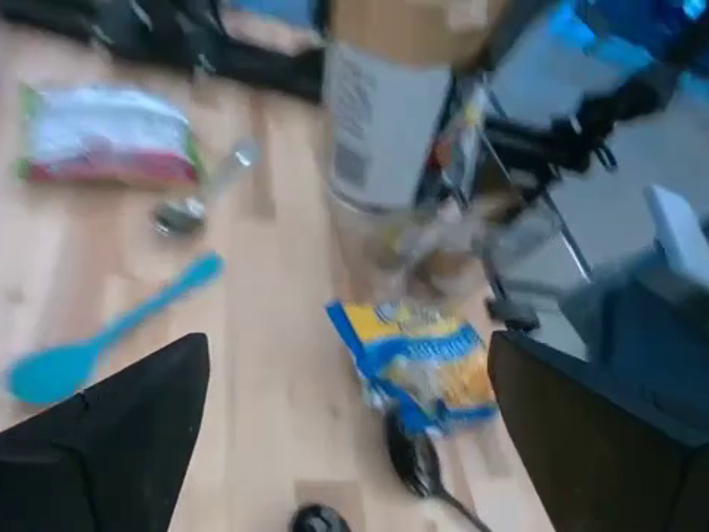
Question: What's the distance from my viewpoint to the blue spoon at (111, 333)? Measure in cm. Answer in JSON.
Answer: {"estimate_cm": 30.6}

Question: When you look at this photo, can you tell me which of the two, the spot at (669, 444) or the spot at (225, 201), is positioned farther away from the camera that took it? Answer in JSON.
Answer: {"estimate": "spot at (225, 201)"}

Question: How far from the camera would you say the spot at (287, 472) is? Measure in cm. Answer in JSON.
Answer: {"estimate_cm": 30.6}

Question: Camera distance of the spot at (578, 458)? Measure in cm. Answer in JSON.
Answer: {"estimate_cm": 8.1}

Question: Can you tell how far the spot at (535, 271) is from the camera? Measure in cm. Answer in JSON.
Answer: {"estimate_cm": 209.8}

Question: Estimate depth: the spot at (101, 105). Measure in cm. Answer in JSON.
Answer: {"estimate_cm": 37.9}

